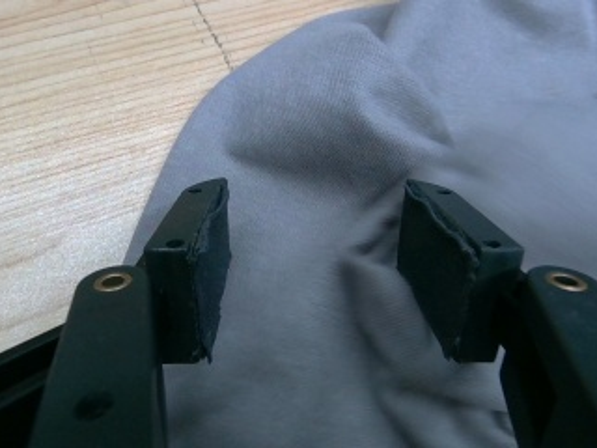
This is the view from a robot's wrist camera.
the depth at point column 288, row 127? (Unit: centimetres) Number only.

11.5

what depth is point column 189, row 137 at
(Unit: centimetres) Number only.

11.6

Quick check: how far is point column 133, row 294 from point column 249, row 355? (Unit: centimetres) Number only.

3.7

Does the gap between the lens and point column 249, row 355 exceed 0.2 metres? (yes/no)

No.

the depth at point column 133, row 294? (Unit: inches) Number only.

2.6

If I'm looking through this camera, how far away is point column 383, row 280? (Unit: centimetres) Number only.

10.2

